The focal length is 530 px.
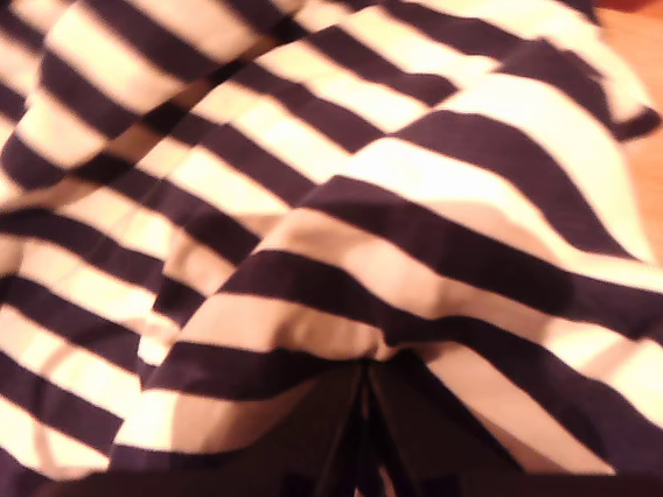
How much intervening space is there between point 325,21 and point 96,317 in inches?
4.09

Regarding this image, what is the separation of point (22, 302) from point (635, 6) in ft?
0.63

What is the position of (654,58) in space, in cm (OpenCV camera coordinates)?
(9.1, -5.3, 14.6)

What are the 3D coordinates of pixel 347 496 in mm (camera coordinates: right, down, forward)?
(3, 49, 105)

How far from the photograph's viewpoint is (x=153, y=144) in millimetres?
153

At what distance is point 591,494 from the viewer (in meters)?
0.05

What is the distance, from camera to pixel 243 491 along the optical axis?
5.5 cm

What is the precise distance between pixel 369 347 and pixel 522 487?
0.06 metres

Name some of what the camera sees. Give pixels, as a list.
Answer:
- t-shirt (325,204)

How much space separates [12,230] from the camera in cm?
15.3

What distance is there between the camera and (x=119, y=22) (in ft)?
0.43

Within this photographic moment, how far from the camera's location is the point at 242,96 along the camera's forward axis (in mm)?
150

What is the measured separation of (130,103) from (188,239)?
3.8cm

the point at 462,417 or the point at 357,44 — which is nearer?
the point at 462,417

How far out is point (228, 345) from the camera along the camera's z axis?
10.8cm

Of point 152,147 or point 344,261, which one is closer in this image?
point 344,261

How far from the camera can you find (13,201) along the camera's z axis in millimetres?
149
